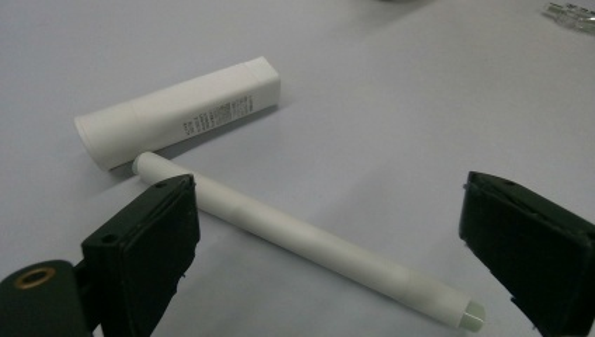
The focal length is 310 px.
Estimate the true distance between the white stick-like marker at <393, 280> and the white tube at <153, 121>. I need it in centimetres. 11.4 centimetres
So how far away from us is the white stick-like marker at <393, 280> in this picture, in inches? 4.3 inches
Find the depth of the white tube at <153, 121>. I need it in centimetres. 12.8 centimetres
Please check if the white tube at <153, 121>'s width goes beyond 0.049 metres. No
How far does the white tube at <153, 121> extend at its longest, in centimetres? 8.8 centimetres
